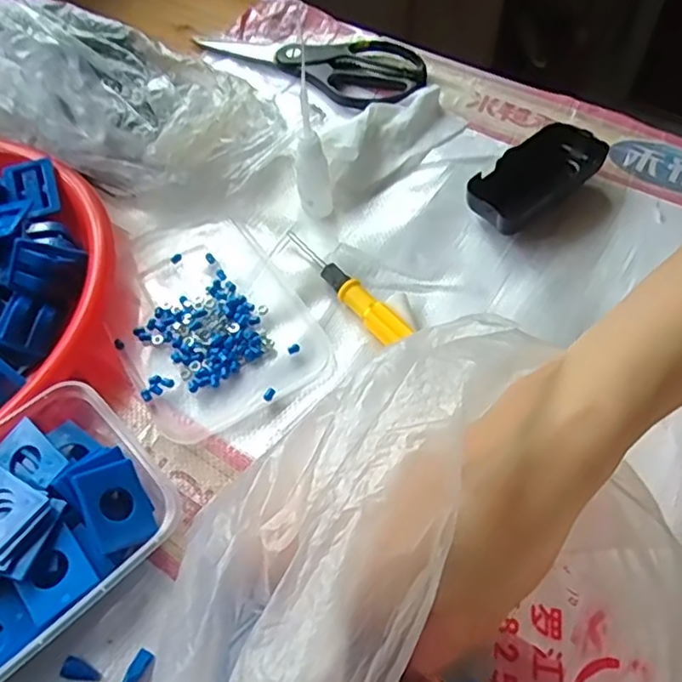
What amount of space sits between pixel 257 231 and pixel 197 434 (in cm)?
16.4

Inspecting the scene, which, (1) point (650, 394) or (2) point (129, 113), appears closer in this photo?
(1) point (650, 394)

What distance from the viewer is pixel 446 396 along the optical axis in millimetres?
200

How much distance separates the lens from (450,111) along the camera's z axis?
52.1cm

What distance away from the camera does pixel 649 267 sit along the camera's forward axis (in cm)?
41.6

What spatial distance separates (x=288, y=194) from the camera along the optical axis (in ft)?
1.558

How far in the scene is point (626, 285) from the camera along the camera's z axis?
1.358ft

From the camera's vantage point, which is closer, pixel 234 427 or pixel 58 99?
pixel 234 427

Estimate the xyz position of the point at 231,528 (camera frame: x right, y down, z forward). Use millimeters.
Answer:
(-37, 64, 211)

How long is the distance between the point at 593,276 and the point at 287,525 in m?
0.303

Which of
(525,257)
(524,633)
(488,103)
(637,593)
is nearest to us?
(637,593)

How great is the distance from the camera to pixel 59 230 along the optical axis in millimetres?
417

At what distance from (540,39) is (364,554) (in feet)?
5.726

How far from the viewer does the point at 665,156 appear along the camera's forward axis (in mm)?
480

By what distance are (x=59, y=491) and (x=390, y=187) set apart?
311 mm

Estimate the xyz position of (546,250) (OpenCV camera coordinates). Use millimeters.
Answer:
(142, -62, 427)

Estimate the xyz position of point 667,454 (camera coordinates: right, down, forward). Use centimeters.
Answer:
(17.9, 6.2, 33.8)

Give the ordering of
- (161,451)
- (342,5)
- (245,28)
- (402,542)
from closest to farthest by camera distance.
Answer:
(402,542), (161,451), (245,28), (342,5)

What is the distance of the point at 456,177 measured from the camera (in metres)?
0.471

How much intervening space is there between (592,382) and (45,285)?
33.3cm

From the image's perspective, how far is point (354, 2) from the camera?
4.706 feet

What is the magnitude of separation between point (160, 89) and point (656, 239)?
0.366m

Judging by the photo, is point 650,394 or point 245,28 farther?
point 245,28
